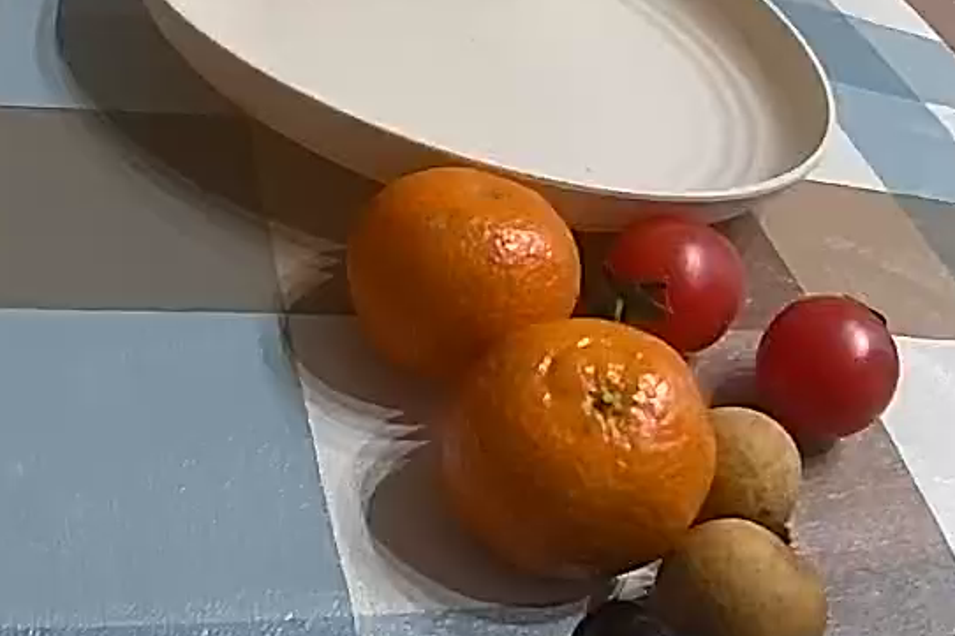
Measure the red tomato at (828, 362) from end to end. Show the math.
Real size ~ 3.1 cm
Edges: (828, 296), (828, 439)
Size in the image = 439 - 296 = 143 px
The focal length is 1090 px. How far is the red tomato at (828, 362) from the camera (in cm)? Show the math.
Distance from the camera = focal length * real size / size in the image = 1090 * 3.1 / 143 = 23.6 cm
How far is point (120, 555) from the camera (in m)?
0.173
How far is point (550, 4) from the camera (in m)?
0.342
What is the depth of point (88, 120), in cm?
24.8
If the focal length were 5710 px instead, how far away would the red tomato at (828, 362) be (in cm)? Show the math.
Distance from the camera = focal length * real size / size in the image = 5710 * 3.1 / 143 = 123.8 cm
